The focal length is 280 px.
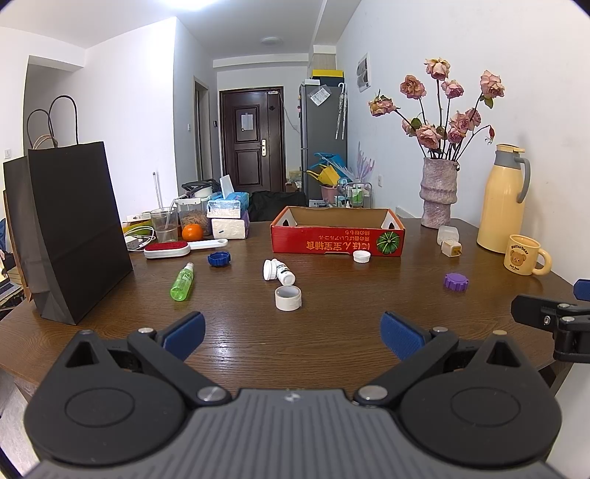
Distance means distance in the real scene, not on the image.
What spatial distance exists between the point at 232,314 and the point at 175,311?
109 millimetres

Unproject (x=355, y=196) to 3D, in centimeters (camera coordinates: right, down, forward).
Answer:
(53.1, -41.7, 230.6)

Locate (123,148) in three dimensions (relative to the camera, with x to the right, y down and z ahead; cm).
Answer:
(-200.0, -113.7, 264.4)

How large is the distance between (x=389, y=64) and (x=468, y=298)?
1914mm

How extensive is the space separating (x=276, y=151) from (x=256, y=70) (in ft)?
5.35

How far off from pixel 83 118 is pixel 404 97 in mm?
3562

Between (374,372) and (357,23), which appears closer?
(374,372)

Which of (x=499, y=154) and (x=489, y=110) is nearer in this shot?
(x=499, y=154)

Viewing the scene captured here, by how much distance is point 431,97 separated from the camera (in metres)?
1.20

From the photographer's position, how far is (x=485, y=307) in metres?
0.42

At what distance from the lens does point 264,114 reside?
4.68m

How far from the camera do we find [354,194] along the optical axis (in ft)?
7.52

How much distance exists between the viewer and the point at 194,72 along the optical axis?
3.13 metres

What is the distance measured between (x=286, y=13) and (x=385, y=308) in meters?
3.55

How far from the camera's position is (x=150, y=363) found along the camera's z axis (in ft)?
0.23

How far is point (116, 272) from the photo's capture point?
1.788 ft

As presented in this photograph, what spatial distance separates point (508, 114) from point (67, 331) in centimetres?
137.1

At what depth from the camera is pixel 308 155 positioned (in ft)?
10.91

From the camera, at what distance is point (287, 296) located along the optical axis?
0.49 metres

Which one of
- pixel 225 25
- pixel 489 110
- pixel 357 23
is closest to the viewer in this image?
pixel 489 110

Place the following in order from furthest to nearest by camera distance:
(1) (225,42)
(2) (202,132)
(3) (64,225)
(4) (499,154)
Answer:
1. (2) (202,132)
2. (1) (225,42)
3. (4) (499,154)
4. (3) (64,225)

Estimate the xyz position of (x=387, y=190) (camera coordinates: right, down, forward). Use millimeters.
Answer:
(732, -432, 2043)

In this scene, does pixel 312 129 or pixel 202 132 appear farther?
pixel 202 132
